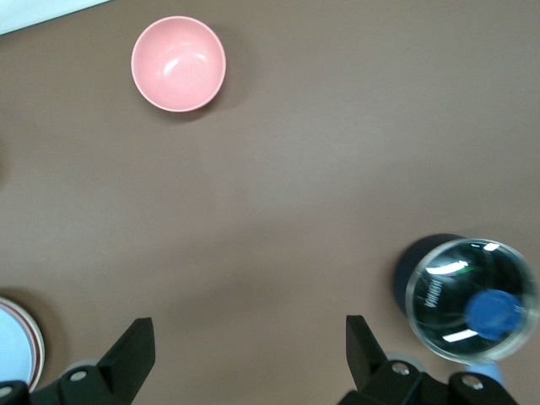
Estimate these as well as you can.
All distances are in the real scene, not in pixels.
The spot at pixel (x=515, y=153) from the spot at pixel (x=240, y=266), distance?
Answer:
18.5 inches
What is the true 3D distance from the spot at pixel (x=82, y=285) to the spot at pixel (x=314, y=122)?
Answer:
18.4 inches
Give me the depth of the spot at pixel (x=82, y=285).
Answer:
21.4 inches
What depth does the camera see the spot at pixel (x=515, y=153) at?
Answer:
19.9 inches
What is the depth value of the spot at pixel (x=254, y=102)?
Answer:
20.4 inches
Quick one: depth of the spot at pixel (x=459, y=231)?
Answer:
20.3 inches
